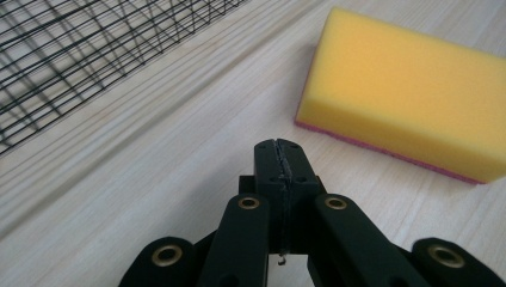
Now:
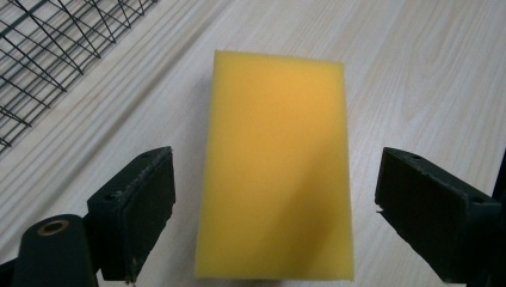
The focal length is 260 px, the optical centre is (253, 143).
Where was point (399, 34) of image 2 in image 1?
[491, 38]
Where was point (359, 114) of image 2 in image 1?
hidden
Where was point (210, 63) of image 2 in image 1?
[313, 35]
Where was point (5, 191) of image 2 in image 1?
[130, 100]
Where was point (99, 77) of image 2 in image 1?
[219, 30]
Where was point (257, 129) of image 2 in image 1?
[369, 73]
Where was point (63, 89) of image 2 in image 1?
[191, 31]
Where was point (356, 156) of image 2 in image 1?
hidden
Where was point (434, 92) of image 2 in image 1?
out of view
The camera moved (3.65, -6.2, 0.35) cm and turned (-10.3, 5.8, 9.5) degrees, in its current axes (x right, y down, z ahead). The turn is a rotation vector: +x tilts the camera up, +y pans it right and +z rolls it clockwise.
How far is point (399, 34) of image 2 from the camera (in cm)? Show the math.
Match in image 1: (491, 38)
Lens distortion: small
Without the rotation = (491, 38) rotated by (10.3, -5.8, -9.5) degrees = (444, -48)
Shift in y = -48 - 34 = -82 px
Pixels from centre = -48 - 143 = -191 px
Depth = (focal length * move down - pixels from centre * move ahead) / shift = (260 * (-6.2) - (-191) * 0.35) / (-82) = (-1612 - (-66.85)) / (-82) = -1545.15 / (-82) = 18.8 cm
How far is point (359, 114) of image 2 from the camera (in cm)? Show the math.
Match in image 1: hidden, so can't triangulate
Depth: about 16.9 cm
